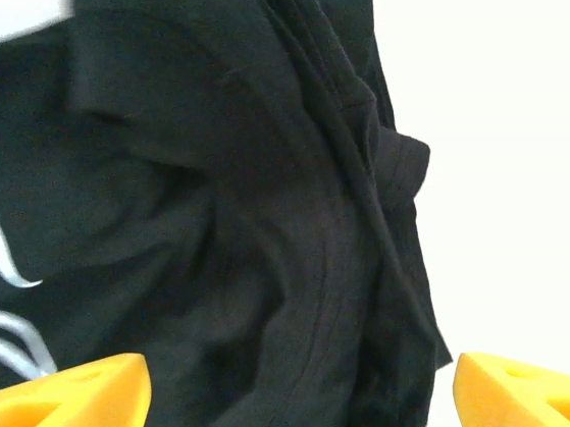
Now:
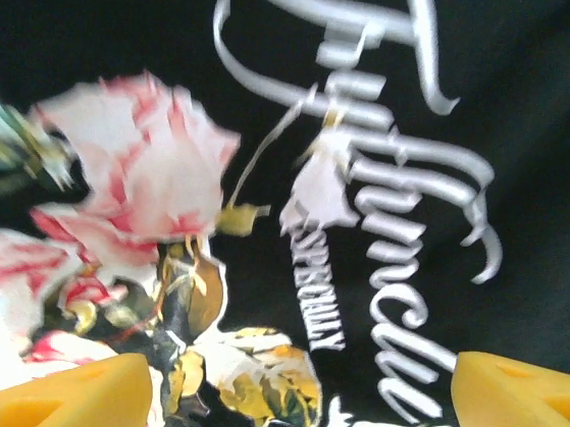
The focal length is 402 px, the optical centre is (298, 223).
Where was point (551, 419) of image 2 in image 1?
on the gripper
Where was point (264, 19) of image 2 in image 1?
out of view
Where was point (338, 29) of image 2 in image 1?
out of view
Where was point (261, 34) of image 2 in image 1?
out of view
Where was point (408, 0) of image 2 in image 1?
out of view
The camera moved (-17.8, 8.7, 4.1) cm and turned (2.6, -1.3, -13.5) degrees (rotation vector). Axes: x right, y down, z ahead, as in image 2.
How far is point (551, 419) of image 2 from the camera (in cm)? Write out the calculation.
Same point in image 1: it moves with the camera, so can't triangulate
Estimated depth ~ 6.2 cm
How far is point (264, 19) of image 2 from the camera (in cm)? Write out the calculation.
Same point in image 1: out of view, so can't triangulate
Estimated depth ~ 11.8 cm
